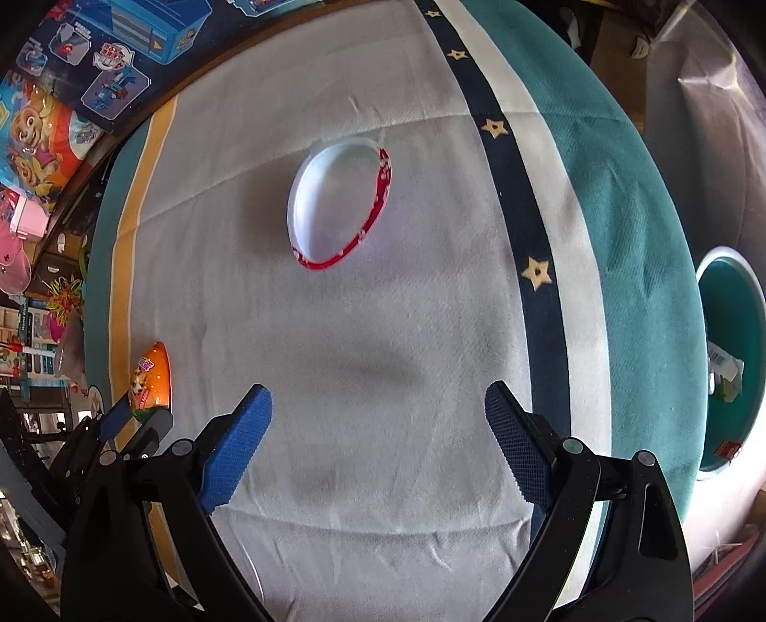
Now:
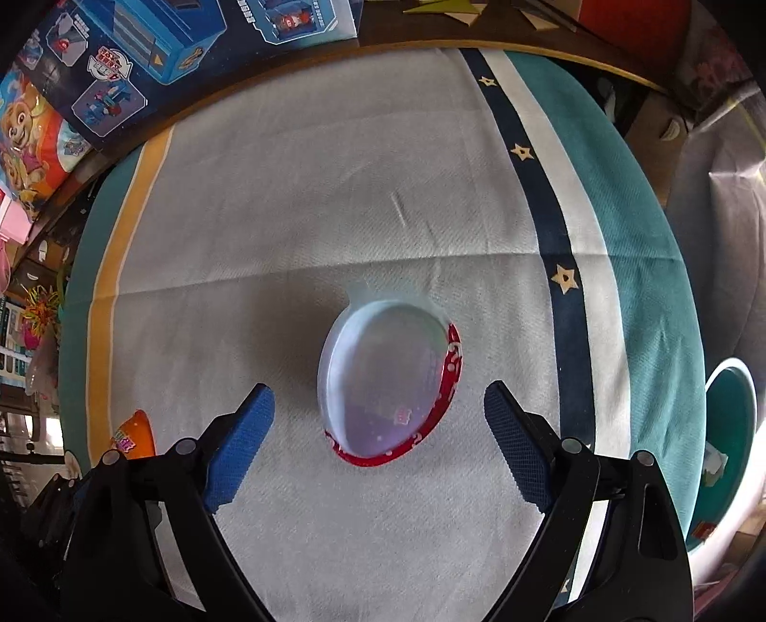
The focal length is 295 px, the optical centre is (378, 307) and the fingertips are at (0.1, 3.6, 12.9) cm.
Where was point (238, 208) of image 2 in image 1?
[234, 134]
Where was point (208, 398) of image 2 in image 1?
[210, 268]
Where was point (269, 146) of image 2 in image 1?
[257, 89]
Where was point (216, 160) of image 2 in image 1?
[215, 108]
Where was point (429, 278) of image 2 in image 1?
[377, 140]
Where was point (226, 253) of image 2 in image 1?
[225, 165]
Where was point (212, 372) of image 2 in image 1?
[213, 248]
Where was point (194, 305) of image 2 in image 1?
[200, 207]
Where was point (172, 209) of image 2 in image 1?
[182, 150]
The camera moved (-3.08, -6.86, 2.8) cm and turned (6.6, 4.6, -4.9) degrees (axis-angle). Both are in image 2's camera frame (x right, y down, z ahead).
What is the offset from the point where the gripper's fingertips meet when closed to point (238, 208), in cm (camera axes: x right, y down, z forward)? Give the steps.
In image 1: (234, 134)
Lens distortion: too large to triangulate
Depth ≈ 17.3 cm
Right of the camera ≈ -9.4 cm
Down from the camera ≈ -6.6 cm
Offset = (right, down, depth) − fingertips = (-9.4, -6.6, 17.3) − (0.1, 3.6, 12.9) = (-9.5, -10.2, 4.4) cm
Would the fingertips close on that exact spot? no
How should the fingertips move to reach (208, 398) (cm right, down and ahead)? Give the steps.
In image 1: (210, 268)
Lens distortion: too large to triangulate
Depth ≈ 14.2 cm
Right of the camera ≈ -9.7 cm
Down from the camera ≈ 5.2 cm
Offset = (right, down, depth) − fingertips = (-9.7, 5.2, 14.2) − (0.1, 3.6, 12.9) = (-9.8, 1.6, 1.3) cm
Would the fingertips close on that exact spot? no
